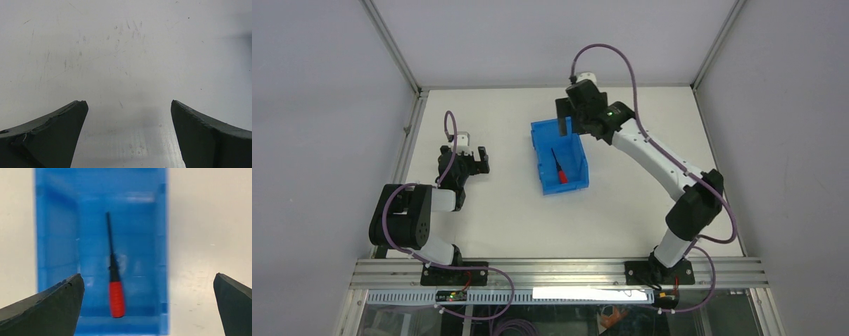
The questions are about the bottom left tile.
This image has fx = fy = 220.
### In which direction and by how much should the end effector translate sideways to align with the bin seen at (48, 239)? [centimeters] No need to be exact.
Looks like 12 cm left.

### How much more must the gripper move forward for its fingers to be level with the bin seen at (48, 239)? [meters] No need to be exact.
Looks like 0.10 m.

